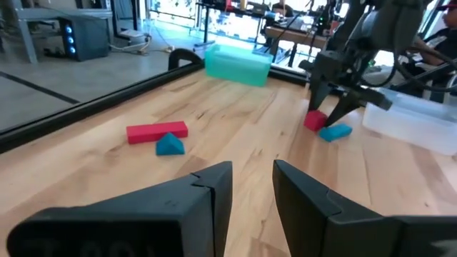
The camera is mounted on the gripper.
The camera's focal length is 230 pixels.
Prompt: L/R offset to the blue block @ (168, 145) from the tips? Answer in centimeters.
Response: 10.0cm left to line up with the blue block @ (168, 145).

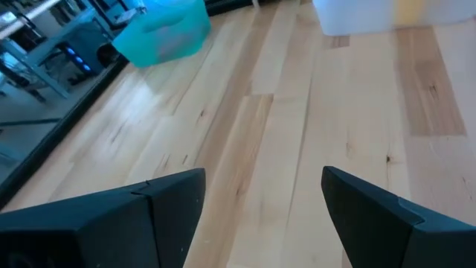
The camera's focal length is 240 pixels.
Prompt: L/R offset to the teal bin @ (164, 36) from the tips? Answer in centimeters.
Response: 15.8cm left to line up with the teal bin @ (164, 36).

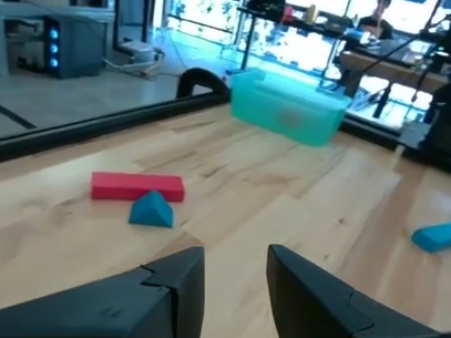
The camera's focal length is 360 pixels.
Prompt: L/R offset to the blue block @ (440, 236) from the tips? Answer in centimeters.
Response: 24.4cm right to line up with the blue block @ (440, 236).

